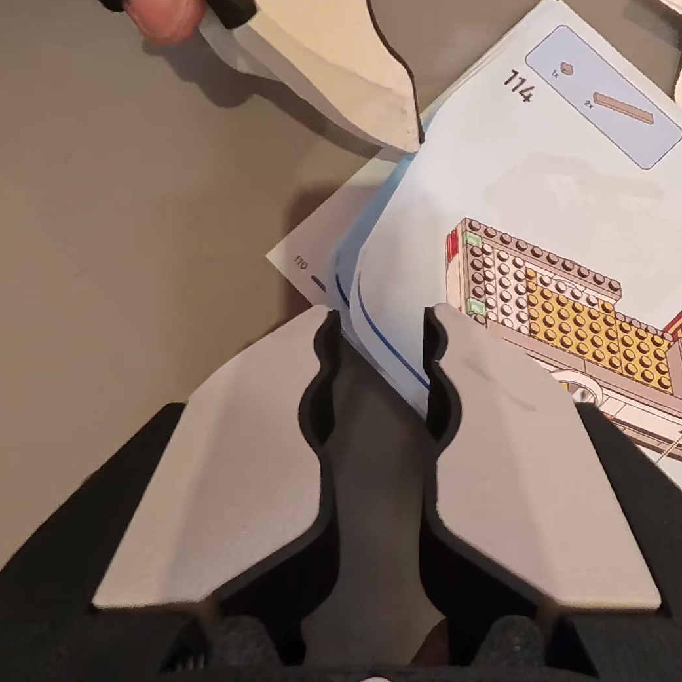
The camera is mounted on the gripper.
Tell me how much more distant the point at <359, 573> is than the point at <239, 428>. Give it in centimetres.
6 centimetres

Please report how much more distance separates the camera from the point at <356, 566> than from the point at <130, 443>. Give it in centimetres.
7 centimetres

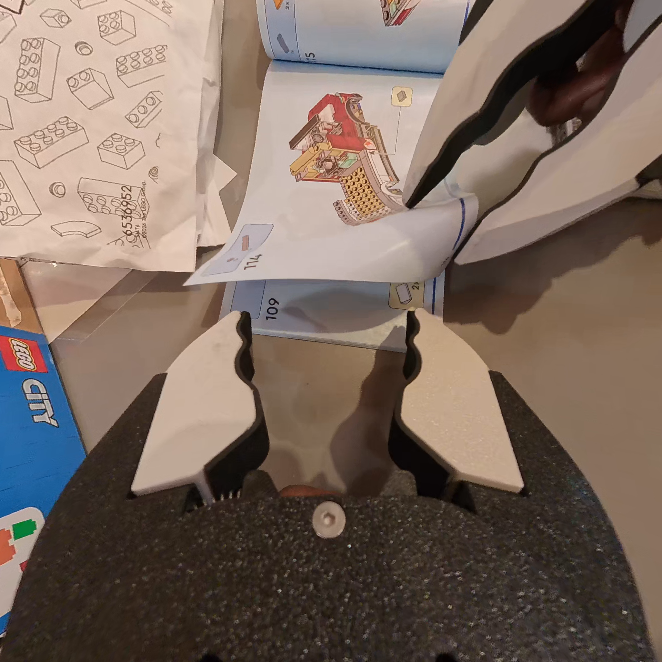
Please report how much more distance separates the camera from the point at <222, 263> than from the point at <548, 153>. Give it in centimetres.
6 centimetres

